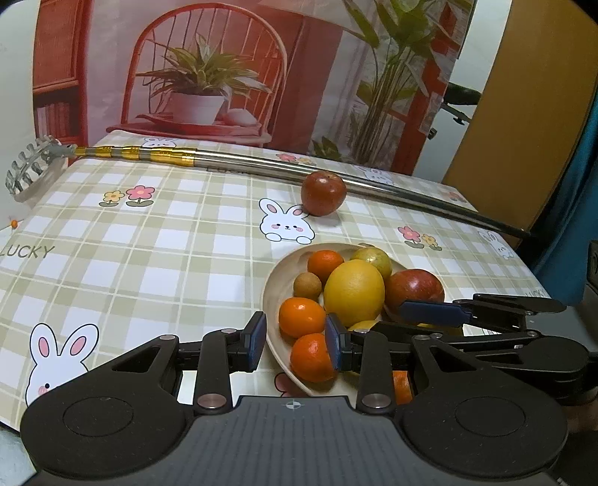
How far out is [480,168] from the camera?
616 millimetres

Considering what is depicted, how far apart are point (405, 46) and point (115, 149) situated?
733 millimetres

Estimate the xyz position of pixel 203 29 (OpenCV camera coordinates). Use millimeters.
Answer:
(-209, -505, 464)

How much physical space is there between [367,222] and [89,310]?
14.49 inches

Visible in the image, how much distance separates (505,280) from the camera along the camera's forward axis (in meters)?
0.383

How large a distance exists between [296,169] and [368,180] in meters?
0.124

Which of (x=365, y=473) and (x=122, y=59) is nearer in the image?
(x=365, y=473)

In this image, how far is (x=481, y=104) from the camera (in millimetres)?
549

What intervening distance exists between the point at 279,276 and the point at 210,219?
4.90 inches

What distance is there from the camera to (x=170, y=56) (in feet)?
1.601

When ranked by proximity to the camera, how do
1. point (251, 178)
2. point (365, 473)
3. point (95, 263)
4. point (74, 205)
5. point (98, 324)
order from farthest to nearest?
1. point (251, 178)
2. point (74, 205)
3. point (95, 263)
4. point (98, 324)
5. point (365, 473)

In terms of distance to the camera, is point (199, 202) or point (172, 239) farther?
point (199, 202)

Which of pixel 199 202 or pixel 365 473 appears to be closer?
pixel 365 473

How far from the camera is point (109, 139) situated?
436mm

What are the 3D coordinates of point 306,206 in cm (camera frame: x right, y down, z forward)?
(1.5, -5.8, 36.6)

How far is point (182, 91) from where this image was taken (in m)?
0.558

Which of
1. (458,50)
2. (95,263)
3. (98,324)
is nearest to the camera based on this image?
(98,324)

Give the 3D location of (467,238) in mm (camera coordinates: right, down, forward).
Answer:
(326, -22, 456)

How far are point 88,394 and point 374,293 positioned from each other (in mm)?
199

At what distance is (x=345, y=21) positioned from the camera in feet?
1.660

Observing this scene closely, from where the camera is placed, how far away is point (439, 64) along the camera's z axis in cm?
59.9

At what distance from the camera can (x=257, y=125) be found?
0.667 meters

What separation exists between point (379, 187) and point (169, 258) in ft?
1.158
